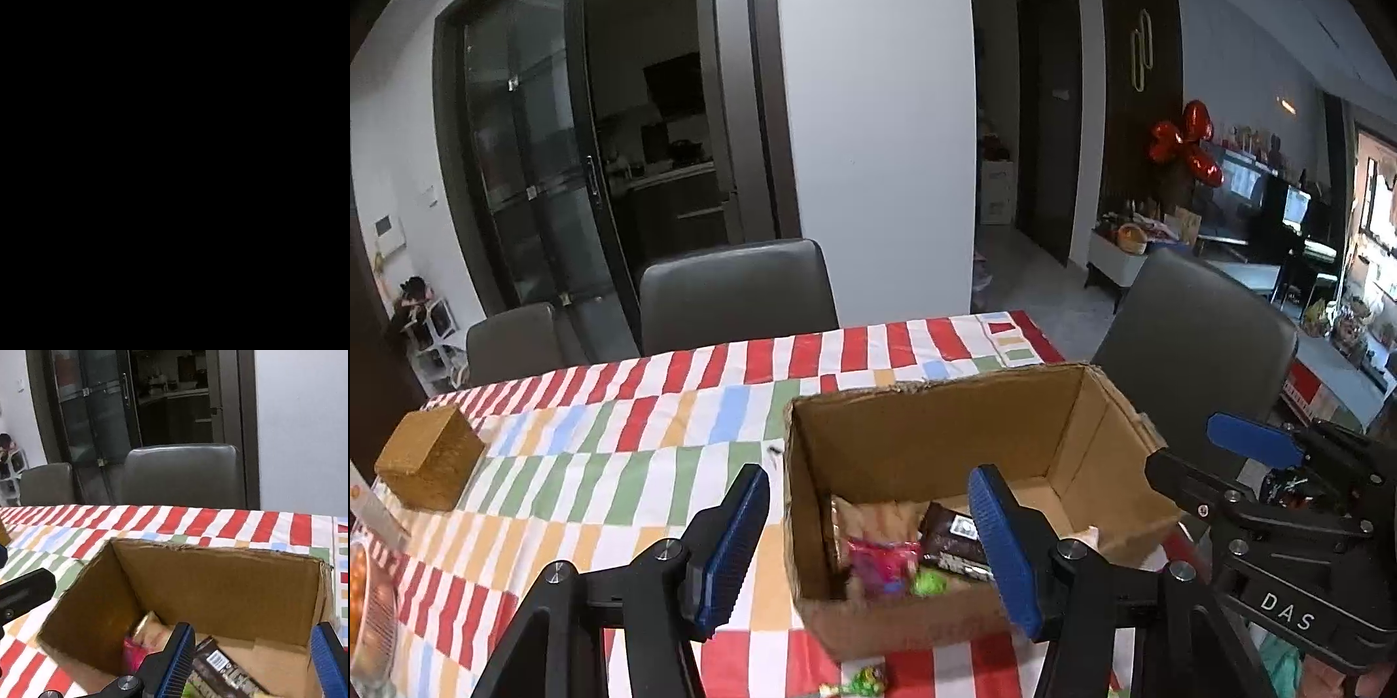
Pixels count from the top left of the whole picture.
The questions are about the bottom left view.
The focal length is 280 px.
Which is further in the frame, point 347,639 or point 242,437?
point 242,437

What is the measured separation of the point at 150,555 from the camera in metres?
0.295

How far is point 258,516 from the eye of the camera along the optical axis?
1.867 ft

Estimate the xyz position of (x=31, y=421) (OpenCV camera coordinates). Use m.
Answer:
(-1.118, -0.764, 1.835)

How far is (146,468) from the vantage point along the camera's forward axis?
2.656ft

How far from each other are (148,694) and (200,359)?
3829 mm

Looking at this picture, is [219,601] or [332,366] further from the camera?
[332,366]

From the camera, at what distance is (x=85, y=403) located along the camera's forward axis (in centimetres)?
170.2

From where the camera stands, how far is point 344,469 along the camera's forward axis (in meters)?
1.108

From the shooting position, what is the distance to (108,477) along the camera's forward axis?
1960mm

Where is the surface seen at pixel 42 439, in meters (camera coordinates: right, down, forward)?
(-1.010, -0.627, 1.882)

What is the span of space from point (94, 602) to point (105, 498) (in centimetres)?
187.5

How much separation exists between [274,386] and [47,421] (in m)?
1.598

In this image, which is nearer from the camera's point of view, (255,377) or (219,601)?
(219,601)

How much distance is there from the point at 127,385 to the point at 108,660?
1522 millimetres

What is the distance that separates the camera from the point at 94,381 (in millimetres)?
1585

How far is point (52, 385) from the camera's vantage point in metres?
1.718

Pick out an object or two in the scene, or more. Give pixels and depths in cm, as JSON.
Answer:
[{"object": "dark chocolate bar", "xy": [223, 679], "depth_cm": 26.5}, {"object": "pink packet", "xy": [133, 654], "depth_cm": 29.3}, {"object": "open cardboard box", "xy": [221, 584], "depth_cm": 27.7}]
